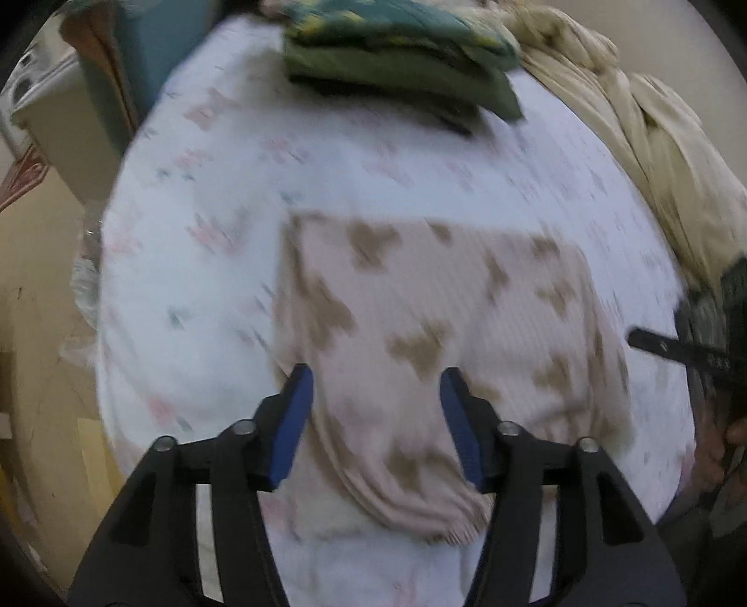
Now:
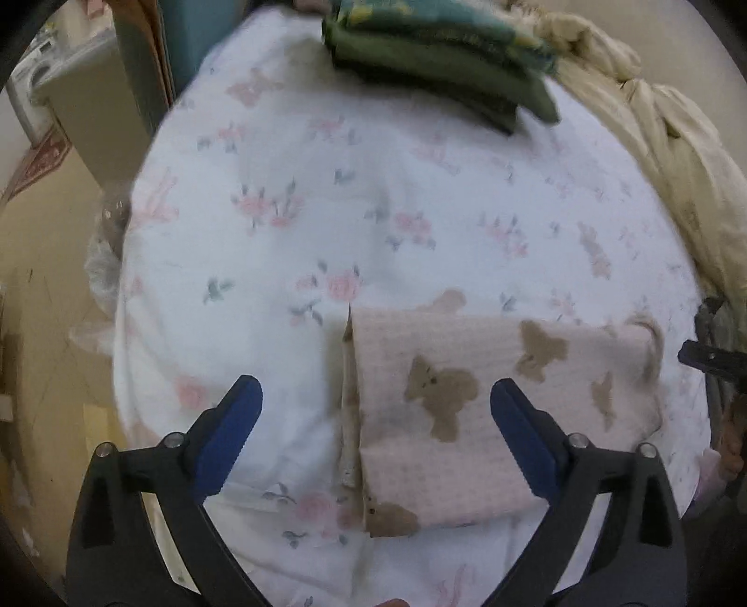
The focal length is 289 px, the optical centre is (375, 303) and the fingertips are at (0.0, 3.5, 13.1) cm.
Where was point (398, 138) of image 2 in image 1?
[350, 152]
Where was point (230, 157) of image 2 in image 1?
[187, 186]
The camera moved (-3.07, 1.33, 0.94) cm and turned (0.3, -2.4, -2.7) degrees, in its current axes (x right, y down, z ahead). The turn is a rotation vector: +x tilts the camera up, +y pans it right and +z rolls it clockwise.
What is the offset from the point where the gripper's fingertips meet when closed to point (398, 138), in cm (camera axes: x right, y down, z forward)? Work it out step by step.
In image 1: (350, 152)
Lens distortion: too large to triangulate
Estimated depth ≈ 25.4 cm
Right of the camera ≈ 2.3 cm
Down from the camera ≈ -16.5 cm
Offset = (right, down, depth) - fingertips = (2.3, -16.5, 25.4) - (0.0, 3.5, 13.1) = (2.3, -20.0, 12.3) cm
Between the fingers? no
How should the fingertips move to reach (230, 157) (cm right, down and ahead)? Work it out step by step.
In image 1: (187, 186)
Lens distortion: large, but it mostly cancels out here
Without the rotation = (187, 186) rotated by (-0.3, 2.4, 2.7) degrees = (210, 182)
Disparity in y = 182 - 157 = 25 px
Pixels from centre = 182 - 303 = -121 px
Depth = (focal length * move down - pixels from centre * move ahead) / disparity = (289 * 1.33 - (-121) * 0.94) / 25 = (384.37 - (-113.74)) / 25 = 498.11 / 25 = 19.9 cm
Right of the camera ≈ -12.3 cm
Down from the camera ≈ -12.4 cm
Offset = (right, down, depth) - fingertips = (-12.3, -12.4, 19.9) - (0.0, 3.5, 13.1) = (-12.3, -15.9, 6.8) cm
Between the fingers? no
